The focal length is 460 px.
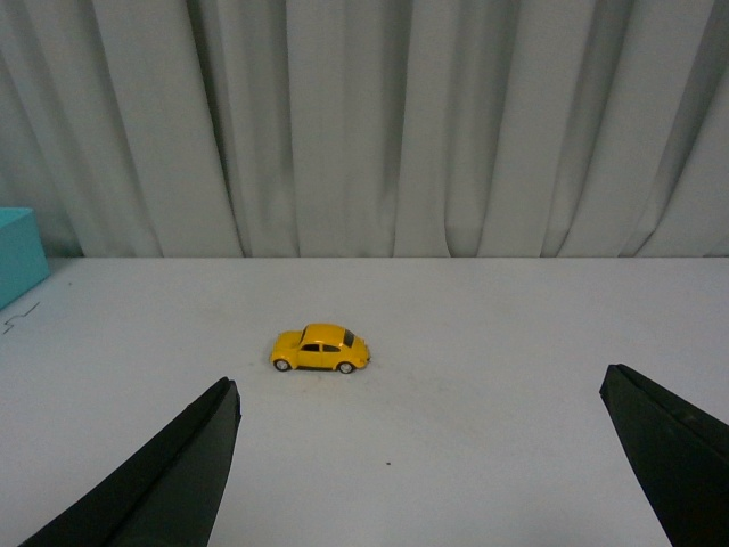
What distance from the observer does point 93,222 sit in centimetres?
65.2

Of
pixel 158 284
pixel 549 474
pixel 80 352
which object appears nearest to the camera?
pixel 549 474

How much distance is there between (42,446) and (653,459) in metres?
0.487

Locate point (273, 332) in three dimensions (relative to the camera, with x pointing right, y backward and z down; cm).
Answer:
(-10.9, -54.4, 6.4)

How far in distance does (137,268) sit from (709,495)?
2.354ft

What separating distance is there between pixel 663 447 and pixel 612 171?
0.595m

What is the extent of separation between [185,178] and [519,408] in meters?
0.494

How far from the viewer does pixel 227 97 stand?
22.14 inches

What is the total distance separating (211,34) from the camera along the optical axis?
523mm

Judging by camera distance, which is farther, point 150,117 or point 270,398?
point 150,117

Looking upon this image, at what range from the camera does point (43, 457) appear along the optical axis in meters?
0.396

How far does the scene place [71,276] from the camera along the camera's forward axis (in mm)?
653

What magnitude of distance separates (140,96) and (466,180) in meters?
0.423

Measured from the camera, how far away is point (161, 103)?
547mm

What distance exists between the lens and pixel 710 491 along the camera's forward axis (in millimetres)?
74

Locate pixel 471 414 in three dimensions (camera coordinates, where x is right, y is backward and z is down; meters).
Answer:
(0.102, -0.436, 0.130)

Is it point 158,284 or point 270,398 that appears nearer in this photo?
point 270,398

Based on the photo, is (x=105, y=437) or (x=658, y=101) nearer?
(x=105, y=437)

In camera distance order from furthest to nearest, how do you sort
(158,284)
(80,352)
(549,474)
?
(158,284) → (80,352) → (549,474)

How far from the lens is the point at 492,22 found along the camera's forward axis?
51.1cm

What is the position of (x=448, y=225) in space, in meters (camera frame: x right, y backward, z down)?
(0.119, -0.646, -0.077)

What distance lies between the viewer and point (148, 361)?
501 mm

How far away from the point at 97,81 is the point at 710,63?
73.8 cm
